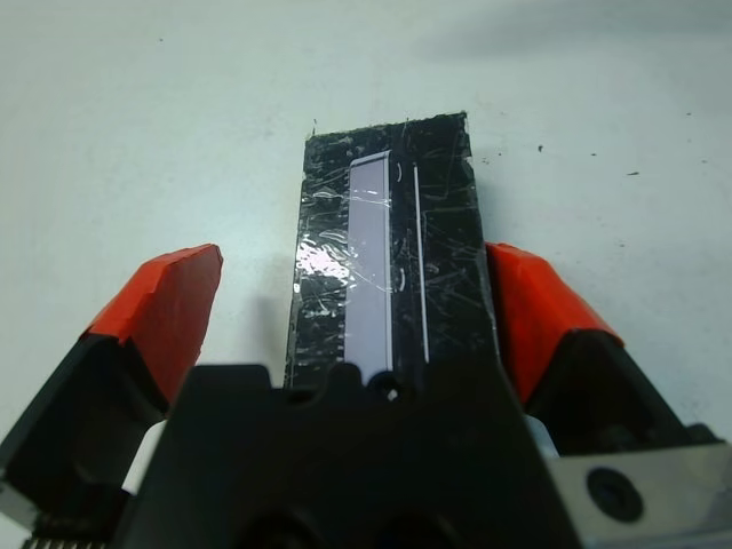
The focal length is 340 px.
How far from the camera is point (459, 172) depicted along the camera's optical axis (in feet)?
0.335

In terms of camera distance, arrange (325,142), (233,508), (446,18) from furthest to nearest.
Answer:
(446,18)
(325,142)
(233,508)

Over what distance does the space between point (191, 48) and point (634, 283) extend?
23.9 centimetres

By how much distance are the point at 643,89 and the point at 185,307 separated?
17.9cm

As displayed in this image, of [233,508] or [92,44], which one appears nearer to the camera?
[233,508]

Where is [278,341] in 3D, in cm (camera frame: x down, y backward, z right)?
(1.9, -12.0, -2.3)

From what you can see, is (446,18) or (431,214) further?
(446,18)

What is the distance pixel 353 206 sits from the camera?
0.348 feet

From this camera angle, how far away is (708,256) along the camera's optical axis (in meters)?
0.101

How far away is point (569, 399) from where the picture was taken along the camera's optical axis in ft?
0.244

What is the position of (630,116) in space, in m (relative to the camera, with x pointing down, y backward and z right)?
(-0.063, -0.124, 0.105)

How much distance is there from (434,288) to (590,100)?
0.108 metres

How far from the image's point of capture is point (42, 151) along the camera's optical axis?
0.189 metres

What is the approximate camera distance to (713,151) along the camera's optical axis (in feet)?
0.369

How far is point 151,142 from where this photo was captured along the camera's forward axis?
0.172m

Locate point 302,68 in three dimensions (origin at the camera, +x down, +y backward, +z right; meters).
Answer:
(-0.108, -0.169, -0.021)

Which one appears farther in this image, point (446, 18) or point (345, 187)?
point (446, 18)

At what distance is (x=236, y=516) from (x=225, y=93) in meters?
0.189

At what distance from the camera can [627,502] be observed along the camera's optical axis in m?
0.045

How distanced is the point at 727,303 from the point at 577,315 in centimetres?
6.5

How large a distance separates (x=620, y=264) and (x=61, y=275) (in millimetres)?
217

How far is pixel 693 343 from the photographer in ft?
0.309

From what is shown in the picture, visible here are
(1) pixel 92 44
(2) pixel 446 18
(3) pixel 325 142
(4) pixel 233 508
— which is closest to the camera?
(4) pixel 233 508
